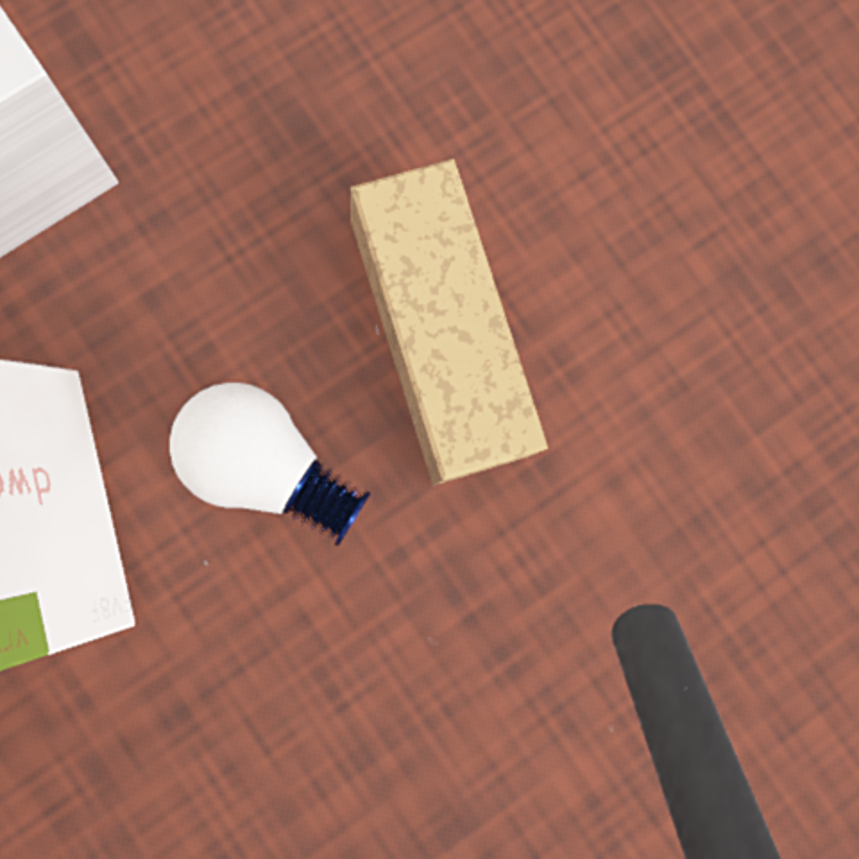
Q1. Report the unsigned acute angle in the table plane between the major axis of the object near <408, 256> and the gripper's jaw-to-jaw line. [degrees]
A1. 75

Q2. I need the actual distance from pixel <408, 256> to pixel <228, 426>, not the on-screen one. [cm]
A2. 4.4

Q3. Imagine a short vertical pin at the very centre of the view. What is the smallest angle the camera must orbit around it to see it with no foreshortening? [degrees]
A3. 82

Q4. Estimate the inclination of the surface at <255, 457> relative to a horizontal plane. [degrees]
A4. 29

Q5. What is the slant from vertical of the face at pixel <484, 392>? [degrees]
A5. 90

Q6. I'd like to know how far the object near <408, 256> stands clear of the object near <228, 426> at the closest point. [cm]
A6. 1.2

